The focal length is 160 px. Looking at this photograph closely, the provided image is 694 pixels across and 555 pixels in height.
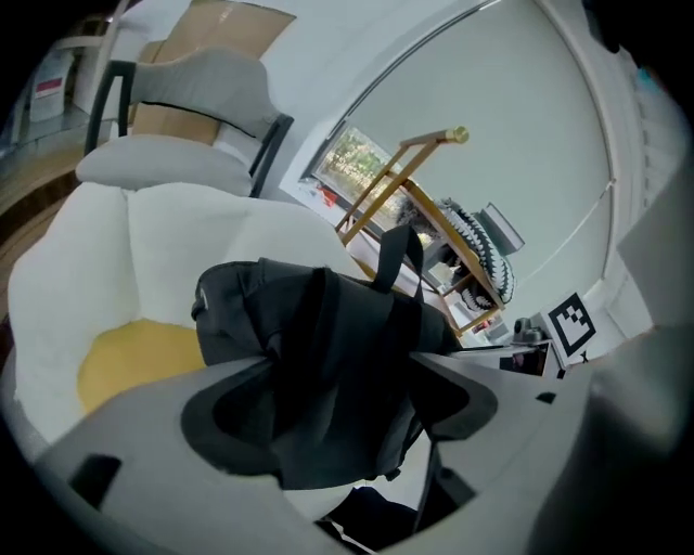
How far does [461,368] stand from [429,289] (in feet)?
2.947

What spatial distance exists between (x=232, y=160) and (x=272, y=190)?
0.654 feet

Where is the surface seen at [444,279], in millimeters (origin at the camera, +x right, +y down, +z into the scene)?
(761, 22, 1185)

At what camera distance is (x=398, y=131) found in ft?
1.881

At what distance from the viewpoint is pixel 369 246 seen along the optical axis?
1.991 ft

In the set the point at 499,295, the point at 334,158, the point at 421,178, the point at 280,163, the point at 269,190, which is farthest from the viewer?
the point at 334,158

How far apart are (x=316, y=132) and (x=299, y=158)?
4.68 inches

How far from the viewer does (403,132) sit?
573 mm

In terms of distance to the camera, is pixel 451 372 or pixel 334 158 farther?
pixel 334 158

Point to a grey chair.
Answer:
[195, 118]

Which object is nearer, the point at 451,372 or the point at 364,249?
the point at 451,372

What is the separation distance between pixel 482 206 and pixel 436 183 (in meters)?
0.311

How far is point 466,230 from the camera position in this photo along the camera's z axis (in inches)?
15.50

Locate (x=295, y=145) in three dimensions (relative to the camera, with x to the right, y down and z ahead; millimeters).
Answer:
(-185, -464, 474)

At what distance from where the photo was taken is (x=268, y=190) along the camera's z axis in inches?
22.43

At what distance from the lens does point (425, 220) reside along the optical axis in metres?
0.594

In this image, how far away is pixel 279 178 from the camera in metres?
0.545

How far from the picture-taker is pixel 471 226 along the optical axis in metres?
0.405
